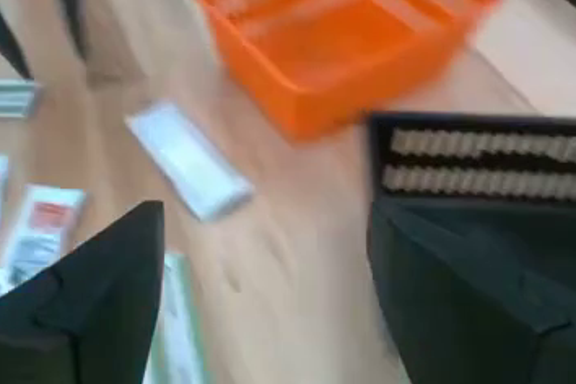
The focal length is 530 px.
1. How far does the hand need to go straight ahead to be even with the black bin near 557,204, in centimetres?
Around 15.1 cm.
2. What is the depth gap between the gripper fingertips and the orange bin near 349,23, along the approach direction only, in centimetres?
Around 29.2 cm.
3. Relative to the hand, does the orange bin near 349,23 fall on the left or right?
Right.
4. Estimate the left/right move needed to align the gripper with the black bin near 557,204. In centimetres, please.
16.6 cm right.
